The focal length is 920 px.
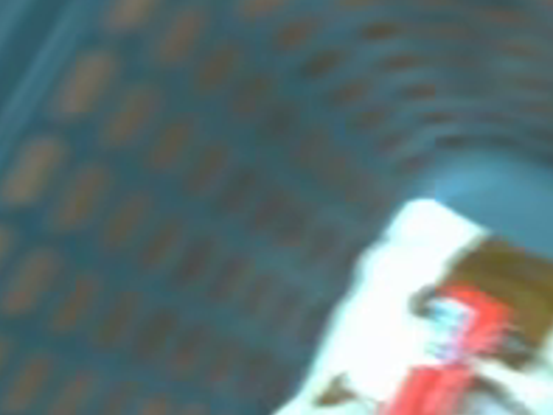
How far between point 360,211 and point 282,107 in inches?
3.28

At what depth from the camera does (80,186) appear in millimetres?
350

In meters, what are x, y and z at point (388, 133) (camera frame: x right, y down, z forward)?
(0.056, -0.036, 0.445)

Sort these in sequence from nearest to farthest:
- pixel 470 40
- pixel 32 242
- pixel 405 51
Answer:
pixel 32 242, pixel 470 40, pixel 405 51

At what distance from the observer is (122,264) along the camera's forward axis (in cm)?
37.5

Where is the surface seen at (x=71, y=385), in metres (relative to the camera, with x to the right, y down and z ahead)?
(-0.079, 0.071, 0.377)

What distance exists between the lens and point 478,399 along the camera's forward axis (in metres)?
0.404

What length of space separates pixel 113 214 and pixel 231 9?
3.57 inches

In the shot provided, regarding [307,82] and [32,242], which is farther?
[307,82]

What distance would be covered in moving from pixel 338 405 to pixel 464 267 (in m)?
0.092

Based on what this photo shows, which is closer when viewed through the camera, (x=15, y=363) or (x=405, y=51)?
(x=15, y=363)

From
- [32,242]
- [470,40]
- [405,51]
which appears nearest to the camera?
[32,242]

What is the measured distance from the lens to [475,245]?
44.5 cm

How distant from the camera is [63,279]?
0.359m

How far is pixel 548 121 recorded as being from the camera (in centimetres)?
39.5

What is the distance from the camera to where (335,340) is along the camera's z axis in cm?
46.5

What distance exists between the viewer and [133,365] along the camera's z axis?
0.397 m

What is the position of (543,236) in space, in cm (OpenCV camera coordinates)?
(13.1, 1.4, 43.5)

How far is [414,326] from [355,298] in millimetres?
43

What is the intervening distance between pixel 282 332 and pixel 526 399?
0.125 m

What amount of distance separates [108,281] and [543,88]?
0.630 feet

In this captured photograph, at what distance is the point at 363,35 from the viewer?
0.394 m
